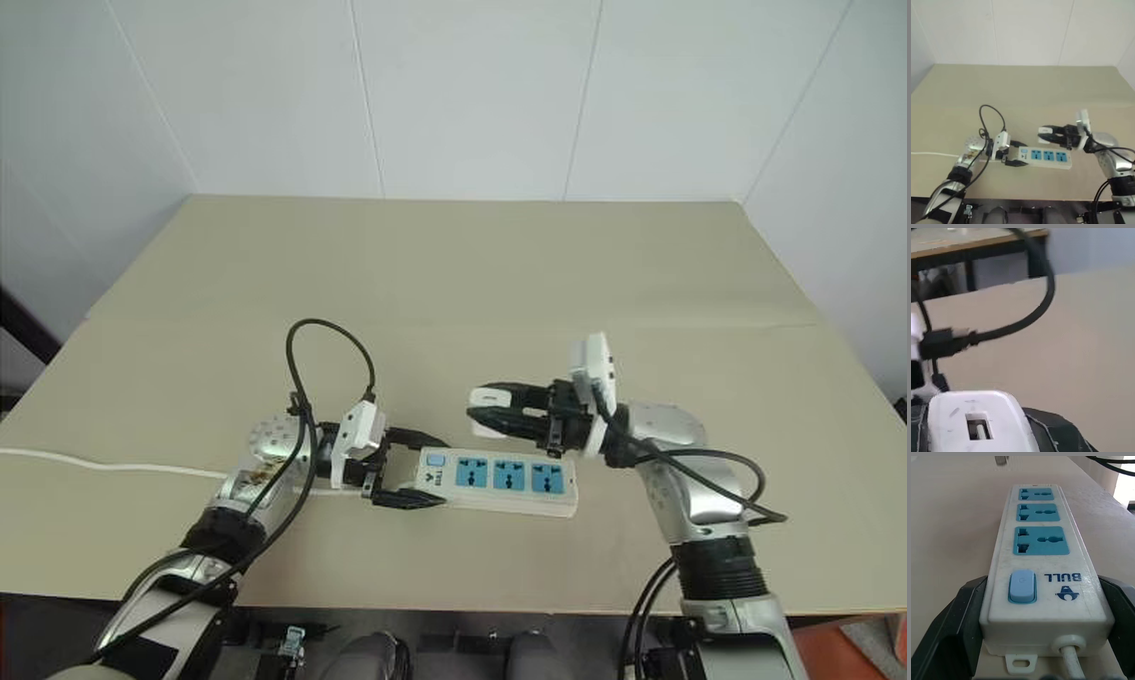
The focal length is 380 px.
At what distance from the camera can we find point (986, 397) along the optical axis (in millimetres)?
91

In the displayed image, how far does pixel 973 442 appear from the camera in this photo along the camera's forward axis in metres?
0.075

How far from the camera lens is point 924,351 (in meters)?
0.214

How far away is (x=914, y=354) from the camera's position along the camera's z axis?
198 millimetres

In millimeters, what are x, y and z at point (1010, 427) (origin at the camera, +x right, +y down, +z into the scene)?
(-3, 19, 81)

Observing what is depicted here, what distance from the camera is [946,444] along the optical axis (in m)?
0.073

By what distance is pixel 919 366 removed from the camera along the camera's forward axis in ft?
0.677

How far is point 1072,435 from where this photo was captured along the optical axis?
77mm

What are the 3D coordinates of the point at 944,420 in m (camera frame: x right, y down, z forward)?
(-0.017, 0.018, 0.080)

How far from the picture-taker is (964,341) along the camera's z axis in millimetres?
224

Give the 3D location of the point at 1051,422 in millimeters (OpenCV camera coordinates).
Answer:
(6, 18, 82)

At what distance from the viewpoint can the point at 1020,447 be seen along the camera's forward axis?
76 millimetres
